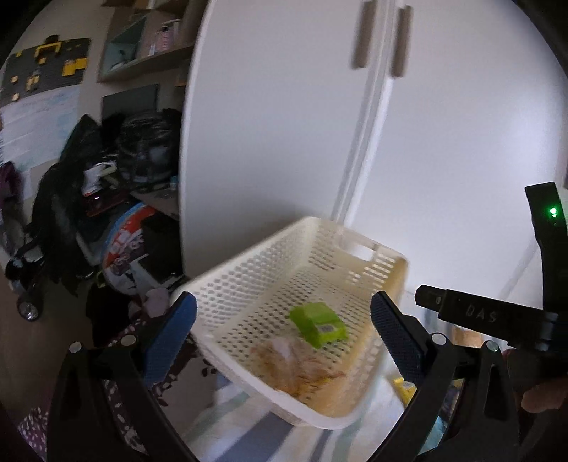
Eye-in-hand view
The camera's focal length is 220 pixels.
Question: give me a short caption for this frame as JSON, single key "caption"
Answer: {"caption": "Gripper view of a cream basket holding a green packet and a clear wrapped item"}

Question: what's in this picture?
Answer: A cream perforated basket with a couple of packets in it sits in front of white cabinet doors, with black gripper parts in the foreground and a cluttered desk area at the left.

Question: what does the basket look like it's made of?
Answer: It looks like molded plastic.

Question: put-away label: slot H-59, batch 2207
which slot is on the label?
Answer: slot H-59

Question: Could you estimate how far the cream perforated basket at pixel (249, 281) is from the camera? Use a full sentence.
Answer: From where the picture was taken, the cream perforated basket at pixel (249, 281) is about 282 mm away.

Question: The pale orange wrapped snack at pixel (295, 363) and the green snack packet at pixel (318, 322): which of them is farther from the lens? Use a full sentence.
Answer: Between the pale orange wrapped snack at pixel (295, 363) and the green snack packet at pixel (318, 322), the greater distance from the camera belongs to the green snack packet.

